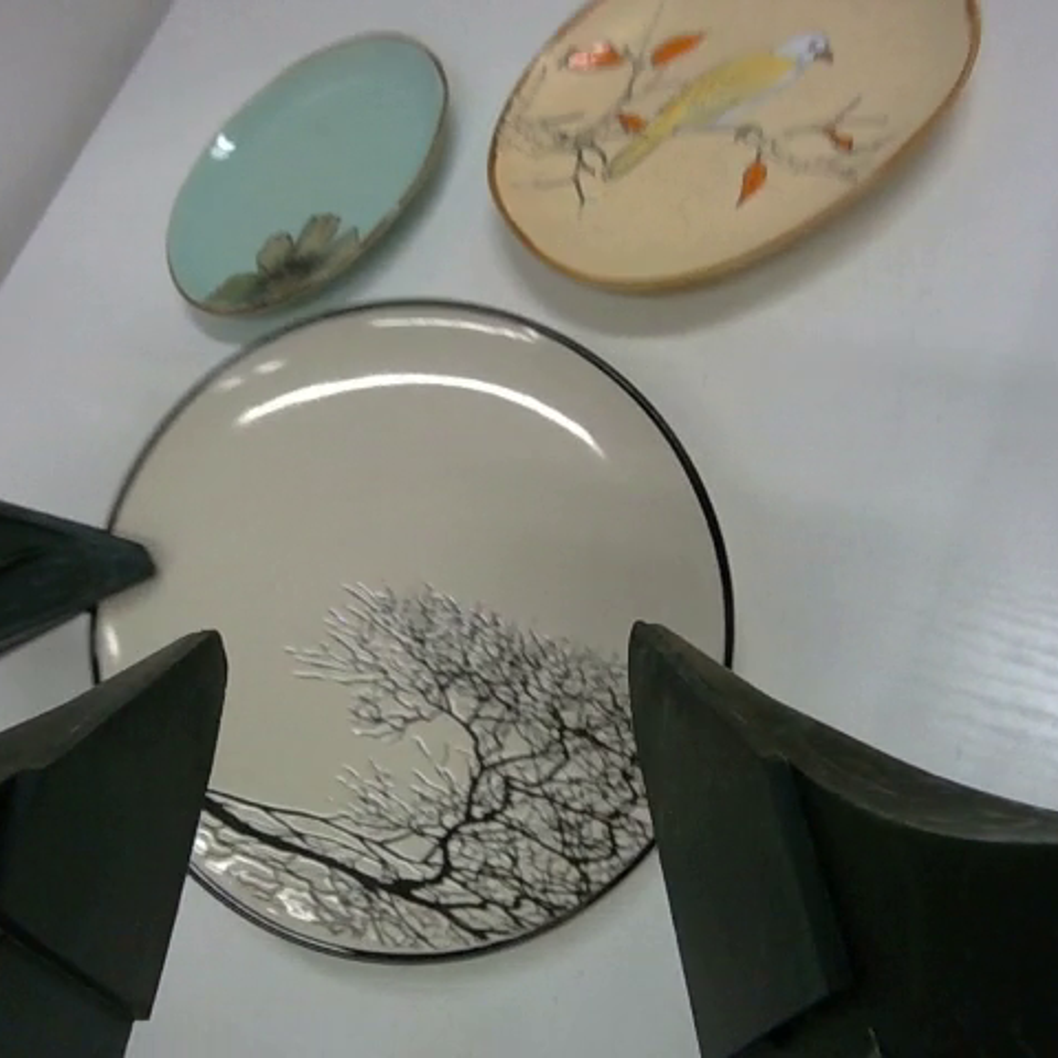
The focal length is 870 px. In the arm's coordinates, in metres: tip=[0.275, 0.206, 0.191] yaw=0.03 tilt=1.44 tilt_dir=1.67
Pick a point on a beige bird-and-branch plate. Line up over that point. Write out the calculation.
Beige bird-and-branch plate: pixel (679, 137)
Spot straight below the gripper: (696, 831)
Error right in the picture: about 0.044 m
Error up in the picture: about 0.282 m
Picture right, in the arm's axes = (cos(yaw), sin(yaw)) = (cos(0.03), sin(0.03)) = (1.000, 0.030)
Picture up, in the arm's axes = (-sin(yaw), cos(yaw)) = (-0.030, 1.000)
Move = error right * picture right + error up * picture up = 0.044 * (1.000, 0.030) + 0.282 * (-0.030, 1.000) = (0.036, 0.283) m
Goal = tip + move = (0.275, 0.206) + (0.036, 0.283) = (0.311, 0.489) m
Distance to move = sqrt(0.036^2 + 0.283^2) = 0.285 m
Lined up to begin with (within 0.02 m)? 0.285 >= 0.02, so no
